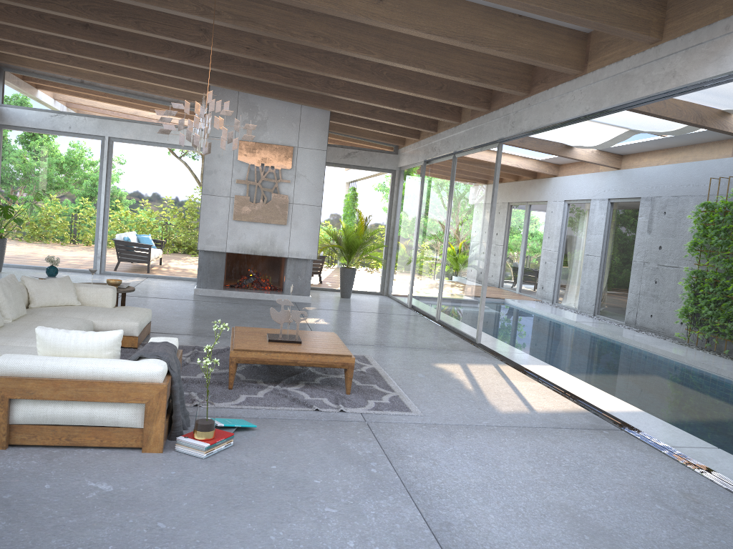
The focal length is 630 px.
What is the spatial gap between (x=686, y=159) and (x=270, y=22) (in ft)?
26.2

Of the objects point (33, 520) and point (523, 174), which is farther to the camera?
point (523, 174)

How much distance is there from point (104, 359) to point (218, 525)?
1.35 m

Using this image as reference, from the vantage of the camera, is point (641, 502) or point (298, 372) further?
point (298, 372)

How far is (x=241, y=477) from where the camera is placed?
3537mm

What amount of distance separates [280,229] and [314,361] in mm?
5952

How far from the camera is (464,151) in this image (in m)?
9.69

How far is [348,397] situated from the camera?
536 cm

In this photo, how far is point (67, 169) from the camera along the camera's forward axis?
1222cm

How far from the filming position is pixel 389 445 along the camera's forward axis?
4289mm

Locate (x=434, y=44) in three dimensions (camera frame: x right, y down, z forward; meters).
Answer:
(0.75, -2.55, 7.02)

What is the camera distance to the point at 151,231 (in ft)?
41.4

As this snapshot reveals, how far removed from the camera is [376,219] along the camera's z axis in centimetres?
1349

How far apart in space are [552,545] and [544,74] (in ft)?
17.5

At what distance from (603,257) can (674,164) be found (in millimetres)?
2641

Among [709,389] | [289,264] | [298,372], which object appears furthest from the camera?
[289,264]

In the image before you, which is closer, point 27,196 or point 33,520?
point 33,520

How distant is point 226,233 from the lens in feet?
35.5

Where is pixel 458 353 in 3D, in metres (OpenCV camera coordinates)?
(1.14, 0.98, 7.84)

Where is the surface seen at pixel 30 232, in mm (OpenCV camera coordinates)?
(-6463, -805, 12207)

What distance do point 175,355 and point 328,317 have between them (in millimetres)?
5495

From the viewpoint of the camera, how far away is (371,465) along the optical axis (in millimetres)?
3913

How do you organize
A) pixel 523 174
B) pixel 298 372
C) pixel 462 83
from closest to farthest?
pixel 298 372 → pixel 462 83 → pixel 523 174
